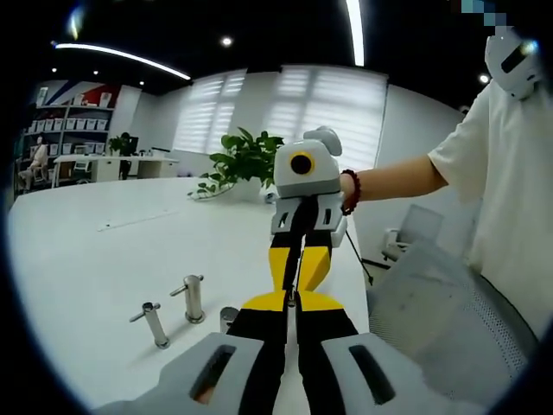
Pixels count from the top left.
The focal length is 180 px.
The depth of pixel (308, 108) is 7.7 feet.
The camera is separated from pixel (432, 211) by 6.0 feet.
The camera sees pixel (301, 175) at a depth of 0.6 feet.
